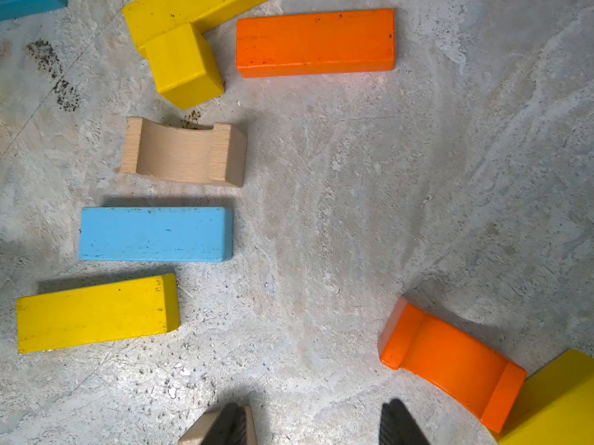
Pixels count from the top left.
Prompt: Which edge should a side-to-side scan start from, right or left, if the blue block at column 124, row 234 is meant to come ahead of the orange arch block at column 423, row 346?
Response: left

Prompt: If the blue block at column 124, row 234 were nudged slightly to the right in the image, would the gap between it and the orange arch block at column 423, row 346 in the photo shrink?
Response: yes

